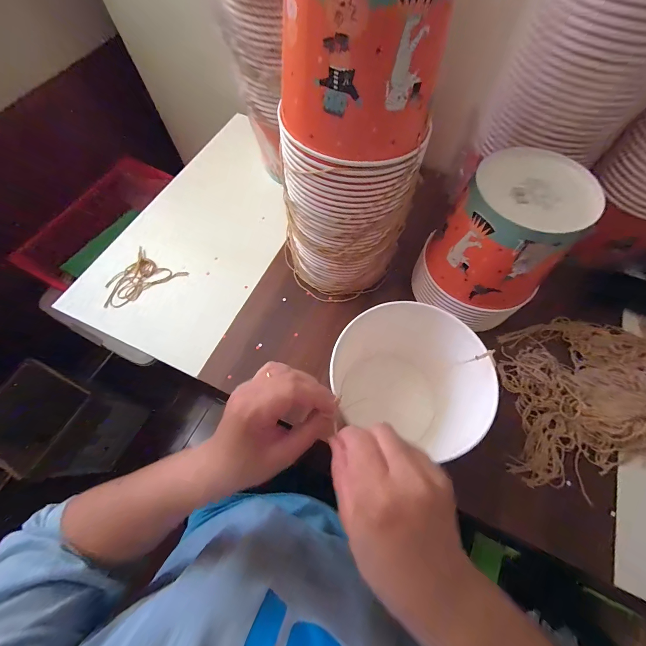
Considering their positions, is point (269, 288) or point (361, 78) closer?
point (361, 78)

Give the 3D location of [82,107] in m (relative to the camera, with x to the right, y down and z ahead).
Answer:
(-0.691, -0.617, 0.846)

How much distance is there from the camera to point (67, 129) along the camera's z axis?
0.83 meters

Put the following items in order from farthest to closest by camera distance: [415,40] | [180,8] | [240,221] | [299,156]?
[180,8]
[240,221]
[299,156]
[415,40]

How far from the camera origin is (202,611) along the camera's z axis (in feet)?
0.70

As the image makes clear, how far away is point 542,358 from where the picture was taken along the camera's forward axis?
1.393ft

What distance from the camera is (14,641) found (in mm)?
186

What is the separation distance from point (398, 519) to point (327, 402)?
9.9 centimetres

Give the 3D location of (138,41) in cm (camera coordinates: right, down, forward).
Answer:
(-51.4, -78.7, 82.4)

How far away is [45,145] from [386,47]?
102.1cm

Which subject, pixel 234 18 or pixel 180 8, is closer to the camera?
pixel 234 18

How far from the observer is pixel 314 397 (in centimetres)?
23.7

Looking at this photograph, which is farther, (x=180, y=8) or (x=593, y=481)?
(x=180, y=8)

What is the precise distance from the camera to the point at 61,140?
835 millimetres

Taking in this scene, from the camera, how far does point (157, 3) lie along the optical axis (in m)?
0.79

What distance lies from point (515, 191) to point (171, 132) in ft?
3.74

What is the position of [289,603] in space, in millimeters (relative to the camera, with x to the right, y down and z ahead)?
(-28, 233, 245)

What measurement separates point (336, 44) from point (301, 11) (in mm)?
35

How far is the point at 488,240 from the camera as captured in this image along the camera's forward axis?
32.5cm

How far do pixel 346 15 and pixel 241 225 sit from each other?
51.5 cm

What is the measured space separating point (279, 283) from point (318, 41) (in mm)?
317

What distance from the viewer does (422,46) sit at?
0.741 ft

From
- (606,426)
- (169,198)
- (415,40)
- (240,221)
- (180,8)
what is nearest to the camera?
(415,40)
